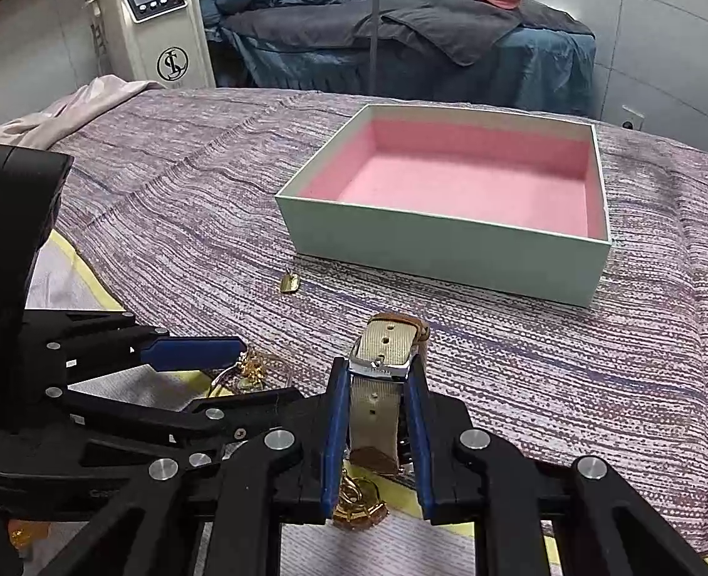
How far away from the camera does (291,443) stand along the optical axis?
78 millimetres

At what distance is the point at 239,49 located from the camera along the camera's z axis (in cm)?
139.8

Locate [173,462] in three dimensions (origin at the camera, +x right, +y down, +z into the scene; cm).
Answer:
(-3.9, 3.8, 7.1)

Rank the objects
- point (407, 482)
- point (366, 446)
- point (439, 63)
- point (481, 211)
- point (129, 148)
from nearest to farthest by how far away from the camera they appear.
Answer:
point (366, 446) < point (407, 482) < point (481, 211) < point (129, 148) < point (439, 63)

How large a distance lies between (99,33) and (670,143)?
176.0 centimetres

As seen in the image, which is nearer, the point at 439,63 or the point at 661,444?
the point at 661,444

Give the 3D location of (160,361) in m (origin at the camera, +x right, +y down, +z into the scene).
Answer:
(-0.097, 0.037, 0.173)

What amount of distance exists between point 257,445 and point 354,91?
108.7 centimetres

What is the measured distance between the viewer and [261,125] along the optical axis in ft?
1.40

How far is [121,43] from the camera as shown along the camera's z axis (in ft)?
3.26

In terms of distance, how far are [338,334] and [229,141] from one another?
0.31 m

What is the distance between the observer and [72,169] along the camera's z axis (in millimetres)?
423

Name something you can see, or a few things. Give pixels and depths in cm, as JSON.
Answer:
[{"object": "small gold pendant", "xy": [290, 282], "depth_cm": 24.6}, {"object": "massage bed", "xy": [410, 32], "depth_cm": 70.8}, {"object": "wristwatch", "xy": [380, 384], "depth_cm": 11.1}]

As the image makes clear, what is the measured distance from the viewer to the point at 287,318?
0.744 ft

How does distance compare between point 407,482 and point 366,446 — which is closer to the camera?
point 366,446

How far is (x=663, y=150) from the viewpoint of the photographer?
0.29m

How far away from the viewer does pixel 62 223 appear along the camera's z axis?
0.33m

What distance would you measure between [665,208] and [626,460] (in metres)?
0.21
